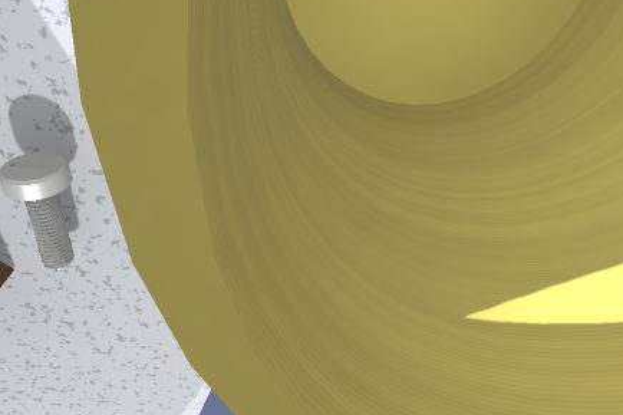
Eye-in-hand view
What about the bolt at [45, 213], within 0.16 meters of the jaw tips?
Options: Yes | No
Yes

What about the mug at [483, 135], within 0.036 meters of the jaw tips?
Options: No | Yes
No

